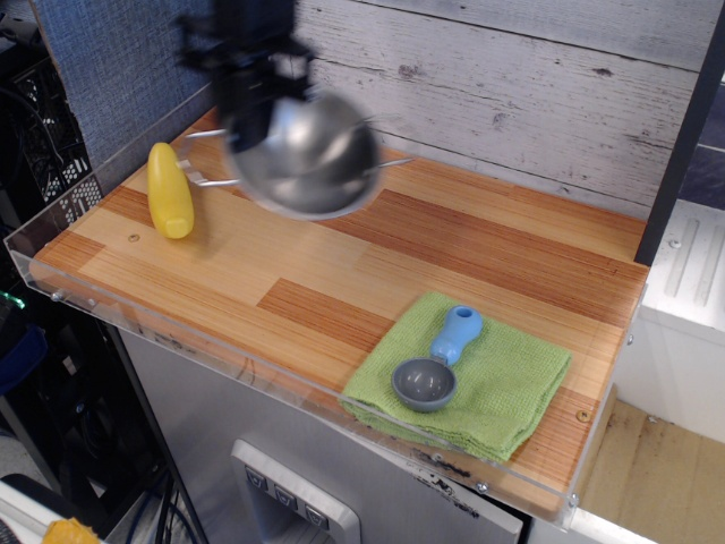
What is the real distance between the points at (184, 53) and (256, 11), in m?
0.07
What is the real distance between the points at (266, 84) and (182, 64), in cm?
6.6
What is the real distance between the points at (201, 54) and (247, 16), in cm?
5.7
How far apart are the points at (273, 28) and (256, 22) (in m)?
0.02
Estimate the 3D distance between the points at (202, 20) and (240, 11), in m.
0.05
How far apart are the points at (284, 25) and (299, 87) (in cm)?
4.6
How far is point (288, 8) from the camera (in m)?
0.40
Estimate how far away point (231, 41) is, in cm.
37.9
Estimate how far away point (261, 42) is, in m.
0.38
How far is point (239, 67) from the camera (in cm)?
39.8
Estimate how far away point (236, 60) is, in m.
0.41
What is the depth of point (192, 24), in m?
0.40
